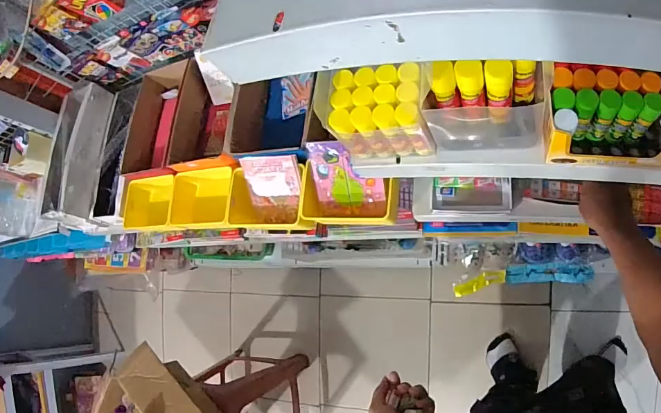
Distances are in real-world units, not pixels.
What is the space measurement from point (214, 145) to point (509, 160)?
27.40 inches

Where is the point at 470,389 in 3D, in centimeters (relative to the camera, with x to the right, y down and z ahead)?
(42.4, 57.6, 119.8)

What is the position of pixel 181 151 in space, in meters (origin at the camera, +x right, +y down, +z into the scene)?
(-0.341, -0.131, 0.925)

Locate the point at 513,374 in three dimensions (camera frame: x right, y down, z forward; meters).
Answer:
(0.559, 0.522, 1.168)

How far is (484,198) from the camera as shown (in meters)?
0.652

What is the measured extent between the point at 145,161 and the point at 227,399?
27.23 inches

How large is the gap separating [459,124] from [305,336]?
123.6 centimetres

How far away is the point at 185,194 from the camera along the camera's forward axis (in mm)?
918

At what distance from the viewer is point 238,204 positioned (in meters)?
0.832

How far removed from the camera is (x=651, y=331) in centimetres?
32.5

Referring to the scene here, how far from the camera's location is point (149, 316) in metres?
1.847

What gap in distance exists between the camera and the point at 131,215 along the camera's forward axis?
3.046 feet

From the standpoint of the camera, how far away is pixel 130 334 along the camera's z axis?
191.0 centimetres

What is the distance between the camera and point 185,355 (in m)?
1.717

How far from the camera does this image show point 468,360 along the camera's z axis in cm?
126.9
